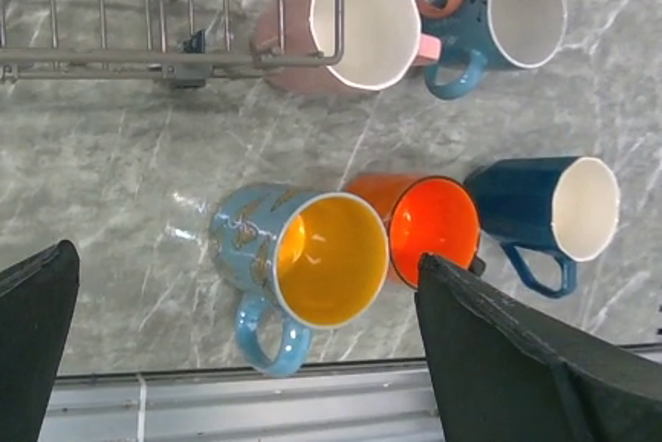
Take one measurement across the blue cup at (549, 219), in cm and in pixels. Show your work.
Physical size ≈ 10.2 cm
Edges: (502, 243), (617, 185)
Size in pixels = √((617 − 502)² + (243 − 185)²) = 129 px
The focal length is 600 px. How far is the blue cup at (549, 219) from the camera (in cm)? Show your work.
Distance from the camera = focal length × physical size / size in pixels = 600 × 10.2 / 129 = 47.4 cm
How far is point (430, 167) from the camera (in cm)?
54.4
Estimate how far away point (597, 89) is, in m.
0.638
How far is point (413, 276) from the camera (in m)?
0.441
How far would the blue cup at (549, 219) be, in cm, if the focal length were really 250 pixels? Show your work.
Distance from the camera = focal length × physical size / size in pixels = 250 × 10.2 / 129 = 19.8 cm
